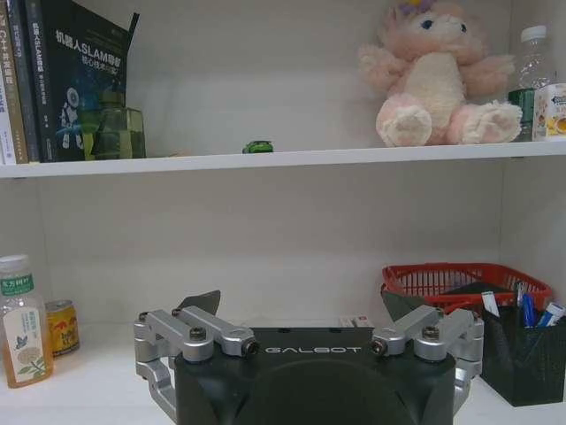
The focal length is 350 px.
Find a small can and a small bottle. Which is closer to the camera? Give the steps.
Small can: pixel (62, 314), depth ≈ 62.6 cm
Small bottle: pixel (24, 332), depth ≈ 53.9 cm
Comparison: 53.9 < 62.6
Closer: small bottle
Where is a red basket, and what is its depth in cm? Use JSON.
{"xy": [427, 281], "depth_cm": 71.6}
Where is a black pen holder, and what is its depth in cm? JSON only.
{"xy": [523, 359], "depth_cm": 45.4}
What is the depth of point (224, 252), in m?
0.738
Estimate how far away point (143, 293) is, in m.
0.759
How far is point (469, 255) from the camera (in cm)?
72.0
